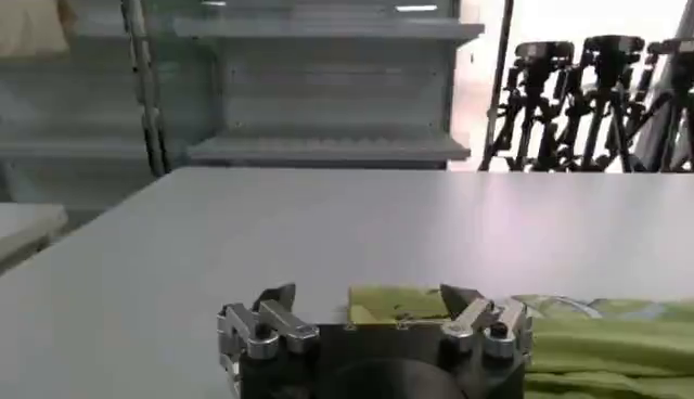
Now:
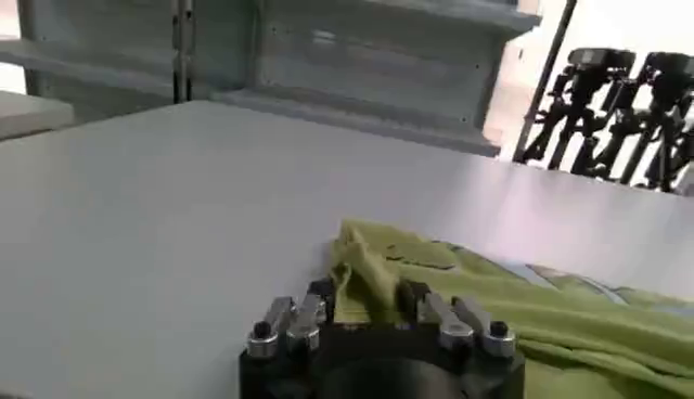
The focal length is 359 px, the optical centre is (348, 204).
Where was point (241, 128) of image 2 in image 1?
[231, 198]
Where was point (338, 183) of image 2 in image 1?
[334, 243]
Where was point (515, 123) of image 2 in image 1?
[479, 119]
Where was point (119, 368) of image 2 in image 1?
out of view
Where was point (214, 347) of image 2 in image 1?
out of view
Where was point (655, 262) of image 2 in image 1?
[619, 263]
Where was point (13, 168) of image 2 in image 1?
[40, 297]
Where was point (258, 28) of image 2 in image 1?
[218, 73]
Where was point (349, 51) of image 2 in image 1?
[310, 80]
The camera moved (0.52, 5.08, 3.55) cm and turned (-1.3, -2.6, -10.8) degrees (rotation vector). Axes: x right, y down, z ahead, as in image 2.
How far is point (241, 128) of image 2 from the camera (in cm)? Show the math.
In image 1: (231, 198)
Lens distortion: small
Corrected for the turn = (231, 198) rotated by (1.3, 2.6, 10.8) degrees = (252, 170)
Disparity in y = 170 − 128 = 42 px
Pixels from centre = 170 − 204 = -34 px
Depth = (focal length × move down − pixels from centre × move ahead) ÷ disparity = (359 × 5.08 − (-34) × 3.55) ÷ 42 = (1823.72 − (-120.7)) ÷ 42 = 1944.42 ÷ 42 = 46.3 cm
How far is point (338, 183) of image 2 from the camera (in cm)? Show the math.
In image 1: (334, 243)
Lens distortion: small
Corrected for the turn = (334, 243) rotated by (1.3, 2.6, 10.8) degrees = (344, 233)
Disparity in y = 233 − 183 = 50 px
Pixels from centre = 233 − 204 = 29 px
Depth = (focal length × move down − pixels from centre × move ahead) ÷ disparity = (359 × 5.08 − 29 × 3.55) ÷ 50 = (1823.72 − 102.95) ÷ 50 = 1720.77 ÷ 50 = 34.4 cm
